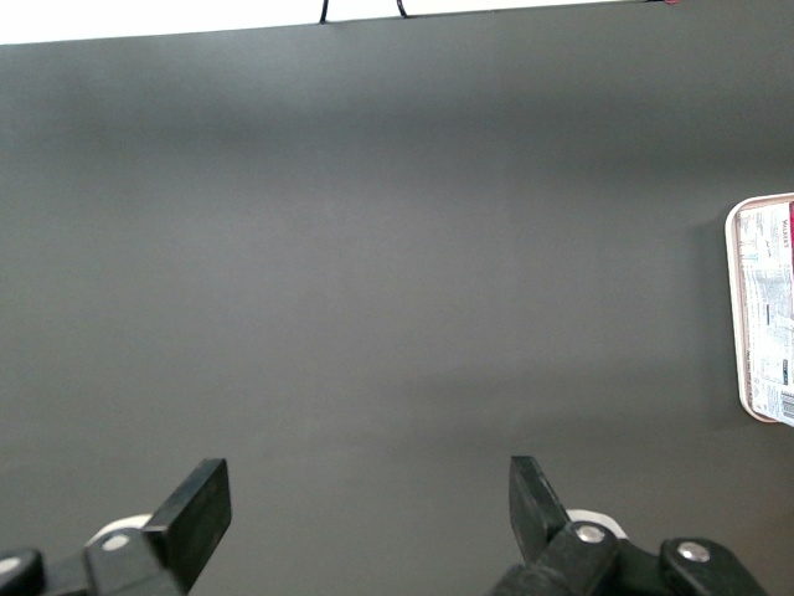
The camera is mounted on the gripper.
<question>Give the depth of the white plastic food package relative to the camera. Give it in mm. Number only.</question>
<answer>522</answer>
